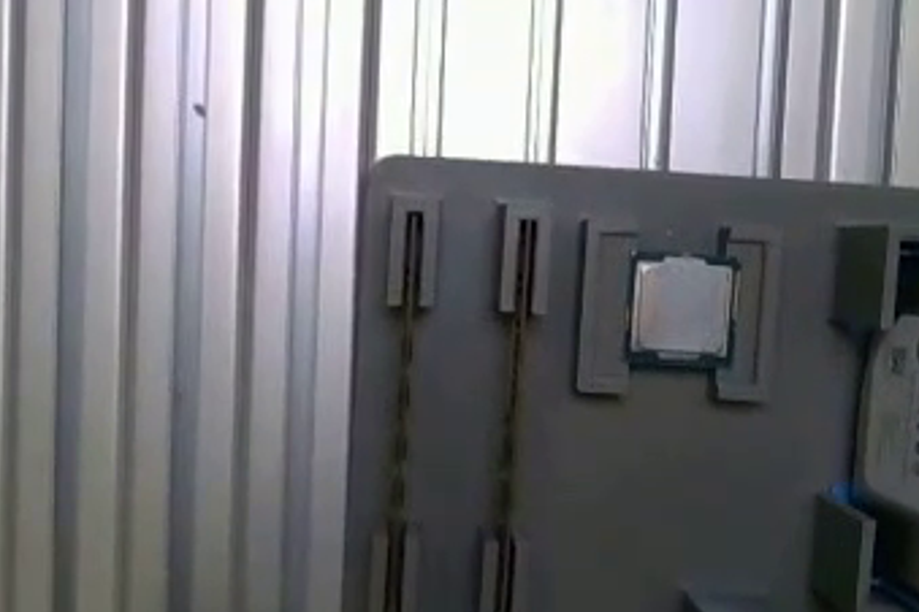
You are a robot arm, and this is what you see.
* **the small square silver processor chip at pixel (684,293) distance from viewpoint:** 35.1 centimetres
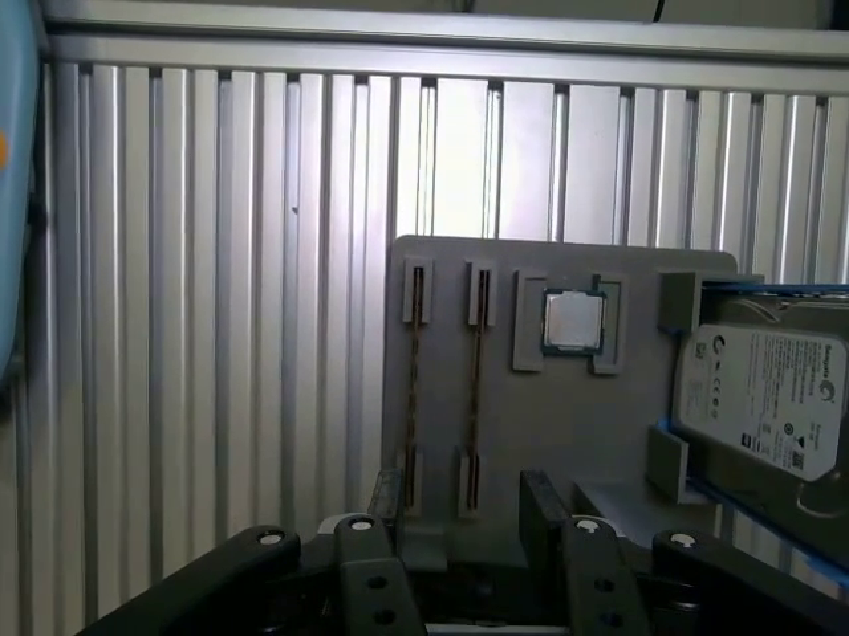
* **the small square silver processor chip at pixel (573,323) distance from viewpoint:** 29.8 centimetres
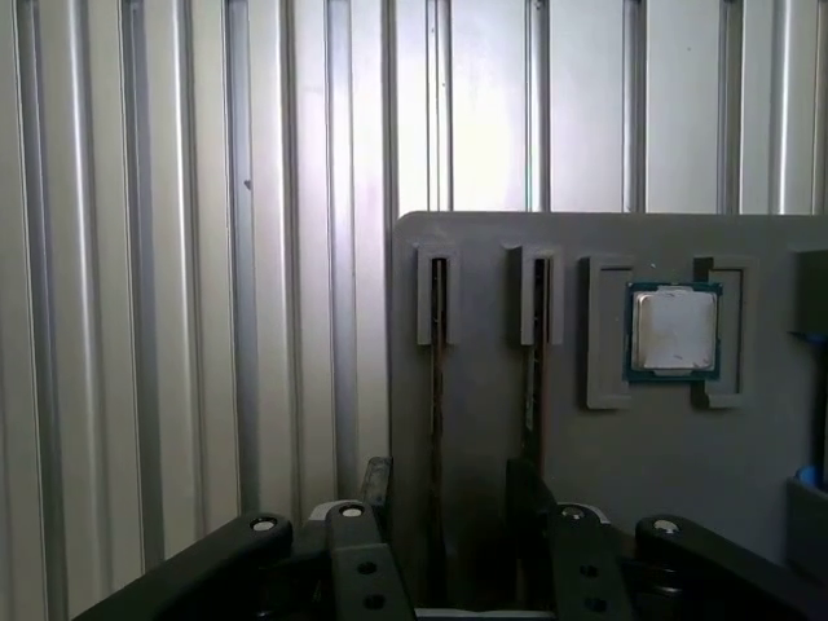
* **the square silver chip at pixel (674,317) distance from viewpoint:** 18.9 centimetres
